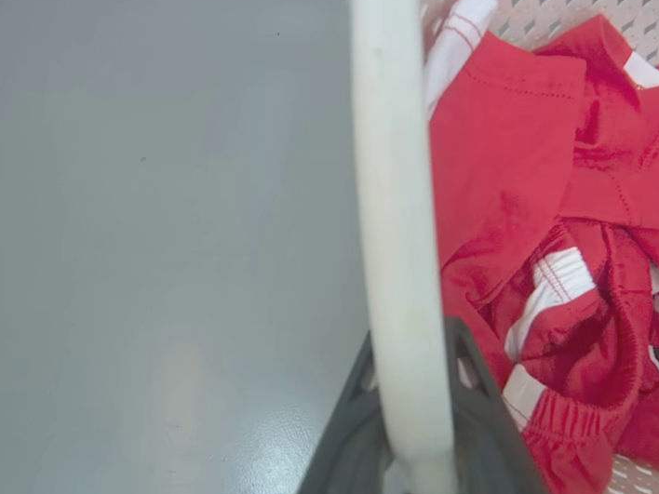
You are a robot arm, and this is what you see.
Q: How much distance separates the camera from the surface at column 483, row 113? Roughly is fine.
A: 7 inches
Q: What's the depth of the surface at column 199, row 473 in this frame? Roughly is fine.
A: 8 inches
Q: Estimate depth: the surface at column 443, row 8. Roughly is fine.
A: 7 inches
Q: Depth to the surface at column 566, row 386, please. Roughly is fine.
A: 7 inches
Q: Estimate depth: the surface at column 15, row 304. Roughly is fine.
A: 8 inches
